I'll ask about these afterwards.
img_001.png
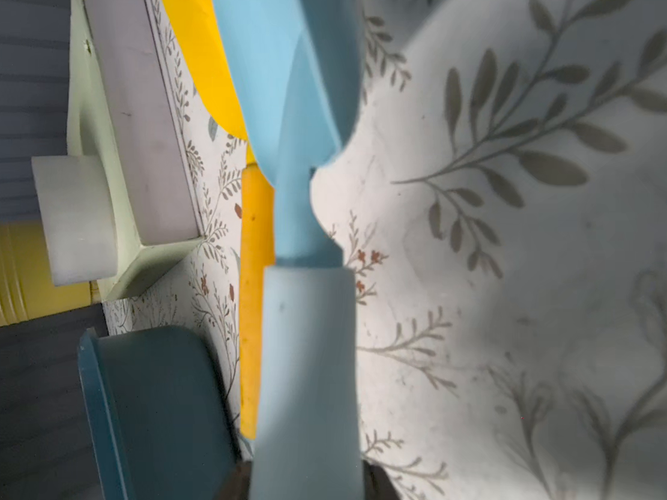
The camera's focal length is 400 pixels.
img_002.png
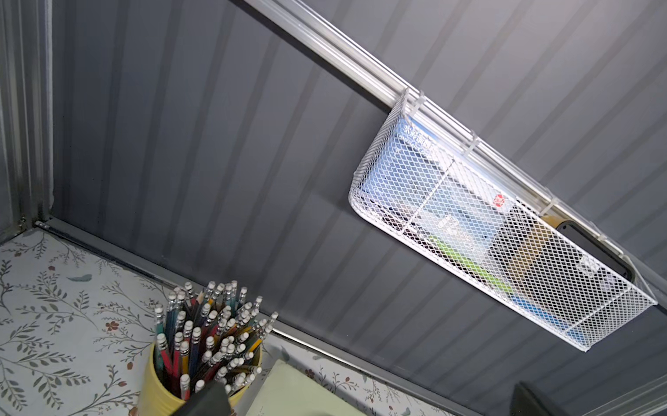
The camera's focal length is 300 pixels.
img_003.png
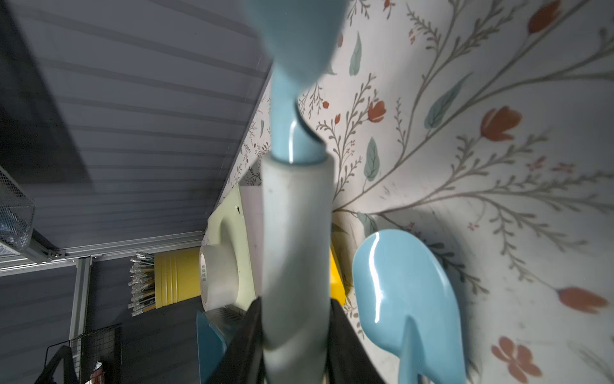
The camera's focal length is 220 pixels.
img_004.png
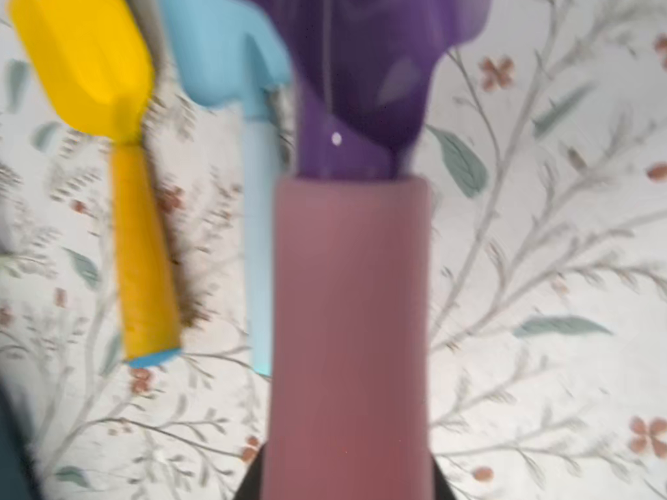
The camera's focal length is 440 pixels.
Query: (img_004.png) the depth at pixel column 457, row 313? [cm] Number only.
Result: 18.4
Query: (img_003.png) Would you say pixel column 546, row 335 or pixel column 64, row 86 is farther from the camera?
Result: pixel column 64, row 86
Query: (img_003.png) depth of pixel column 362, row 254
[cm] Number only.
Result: 15.5
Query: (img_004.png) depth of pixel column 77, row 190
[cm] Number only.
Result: 25.5
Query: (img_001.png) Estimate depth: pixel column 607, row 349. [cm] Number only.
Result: 8.2
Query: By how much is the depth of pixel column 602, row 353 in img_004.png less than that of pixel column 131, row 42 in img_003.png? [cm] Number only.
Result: 11.8
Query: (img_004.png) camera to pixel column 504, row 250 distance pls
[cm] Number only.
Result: 17.6
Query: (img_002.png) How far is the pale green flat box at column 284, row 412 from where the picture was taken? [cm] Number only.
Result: 43.5
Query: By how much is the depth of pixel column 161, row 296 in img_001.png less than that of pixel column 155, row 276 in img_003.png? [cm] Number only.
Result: 7.9
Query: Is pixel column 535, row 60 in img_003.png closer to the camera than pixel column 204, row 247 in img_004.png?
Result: Yes
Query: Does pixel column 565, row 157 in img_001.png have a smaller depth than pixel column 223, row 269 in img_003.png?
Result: Yes
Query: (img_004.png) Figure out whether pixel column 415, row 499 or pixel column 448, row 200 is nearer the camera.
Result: pixel column 415, row 499
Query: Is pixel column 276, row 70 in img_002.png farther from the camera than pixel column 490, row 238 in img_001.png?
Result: Yes
